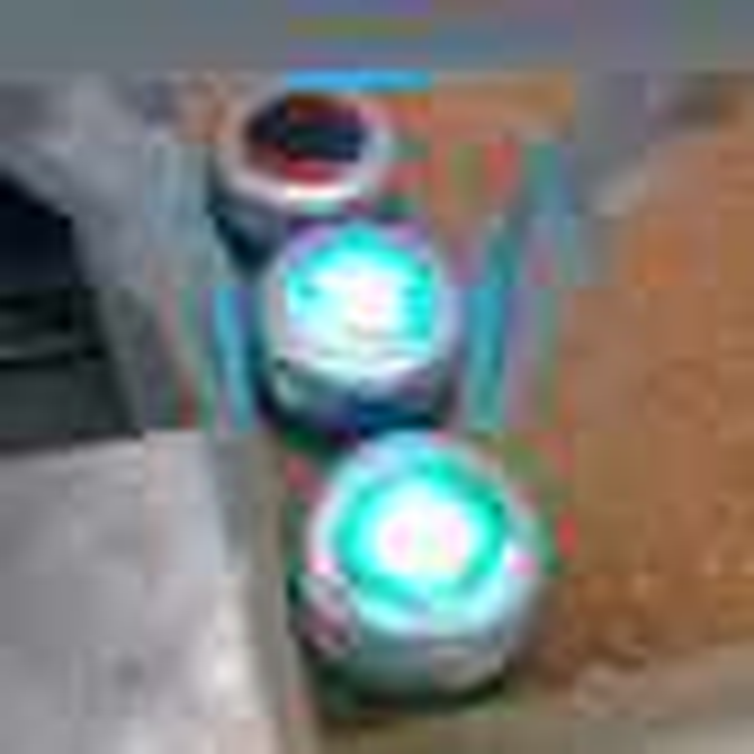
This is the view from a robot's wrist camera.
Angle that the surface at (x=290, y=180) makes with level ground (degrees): 13°
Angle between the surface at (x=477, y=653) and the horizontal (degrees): 65°
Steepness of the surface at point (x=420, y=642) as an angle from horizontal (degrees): 48°
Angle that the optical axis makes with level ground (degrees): 55°
